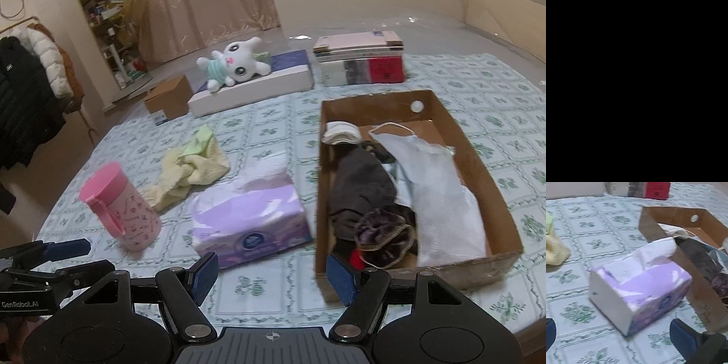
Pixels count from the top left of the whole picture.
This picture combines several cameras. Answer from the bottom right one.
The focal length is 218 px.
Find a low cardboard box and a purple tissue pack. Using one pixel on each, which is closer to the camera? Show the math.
Low cardboard box: pixel (654, 224), depth ≈ 46.9 cm
Purple tissue pack: pixel (639, 294), depth ≈ 28.2 cm
Comparison: 28.2 < 46.9
Answer: purple tissue pack
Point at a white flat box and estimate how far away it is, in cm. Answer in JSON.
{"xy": [549, 186], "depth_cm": 60.5}
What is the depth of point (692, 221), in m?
0.59
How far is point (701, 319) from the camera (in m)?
0.34
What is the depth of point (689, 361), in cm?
7.2
